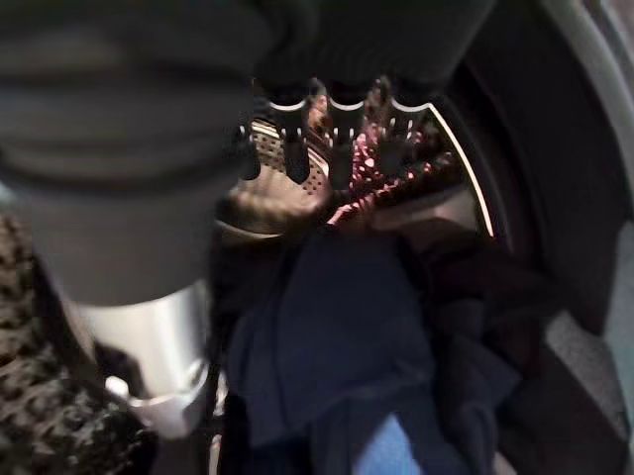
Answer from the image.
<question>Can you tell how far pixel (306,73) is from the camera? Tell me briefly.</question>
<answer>Around 7.2 centimeters.</answer>
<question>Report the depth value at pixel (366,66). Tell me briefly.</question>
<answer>Somewhere near 7.1 centimeters.</answer>
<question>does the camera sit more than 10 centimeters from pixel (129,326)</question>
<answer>No</answer>
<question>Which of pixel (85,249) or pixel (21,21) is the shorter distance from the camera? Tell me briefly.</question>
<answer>Looks like pixel (21,21).</answer>
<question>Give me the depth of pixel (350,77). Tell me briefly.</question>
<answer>Maybe 7.4 centimeters.</answer>
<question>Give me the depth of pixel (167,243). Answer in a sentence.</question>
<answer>The depth is 6.7 centimeters.</answer>
